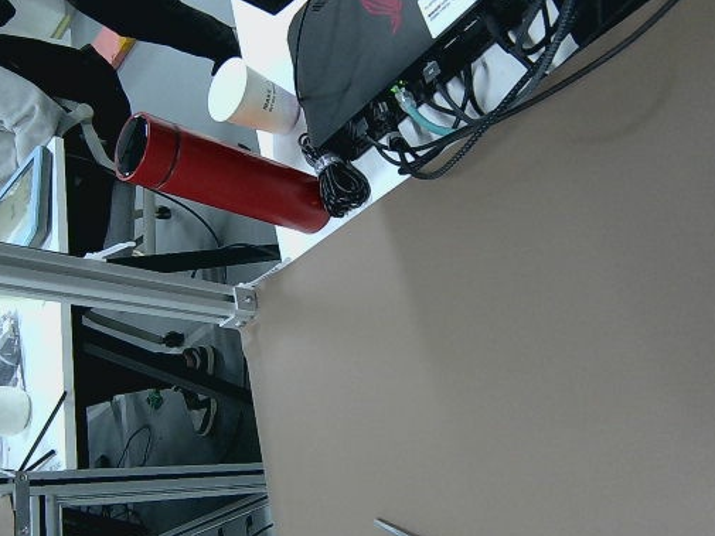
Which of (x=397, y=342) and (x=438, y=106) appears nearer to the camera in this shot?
(x=397, y=342)

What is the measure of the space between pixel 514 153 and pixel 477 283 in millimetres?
97

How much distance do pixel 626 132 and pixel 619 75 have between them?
3.9 centimetres

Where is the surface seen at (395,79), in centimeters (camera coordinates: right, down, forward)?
(3.4, -17.0, 59.7)

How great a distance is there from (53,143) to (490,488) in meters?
1.246

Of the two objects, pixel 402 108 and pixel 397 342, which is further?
pixel 402 108

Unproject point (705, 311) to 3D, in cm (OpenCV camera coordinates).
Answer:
(19.7, 2.5, 37.4)

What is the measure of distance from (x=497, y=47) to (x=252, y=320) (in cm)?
34.3

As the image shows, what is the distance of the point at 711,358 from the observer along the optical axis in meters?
0.368

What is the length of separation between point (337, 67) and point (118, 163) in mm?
231

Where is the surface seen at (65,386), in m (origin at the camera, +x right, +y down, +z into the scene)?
(-0.479, 0.195, 1.076)

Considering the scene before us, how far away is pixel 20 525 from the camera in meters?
0.918

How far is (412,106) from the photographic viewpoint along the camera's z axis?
1.939 feet

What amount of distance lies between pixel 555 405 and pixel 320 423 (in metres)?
0.219

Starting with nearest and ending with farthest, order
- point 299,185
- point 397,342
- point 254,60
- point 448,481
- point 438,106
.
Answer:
point 448,481
point 397,342
point 438,106
point 299,185
point 254,60

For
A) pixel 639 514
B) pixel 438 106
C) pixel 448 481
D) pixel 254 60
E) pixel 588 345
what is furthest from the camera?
pixel 254 60

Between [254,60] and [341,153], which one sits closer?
[341,153]

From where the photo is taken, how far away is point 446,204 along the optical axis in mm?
511

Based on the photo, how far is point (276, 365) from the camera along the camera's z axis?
62.0 centimetres

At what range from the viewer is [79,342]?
1143mm

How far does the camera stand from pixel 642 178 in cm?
41.0

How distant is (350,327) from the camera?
0.563 meters

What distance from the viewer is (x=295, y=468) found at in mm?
578
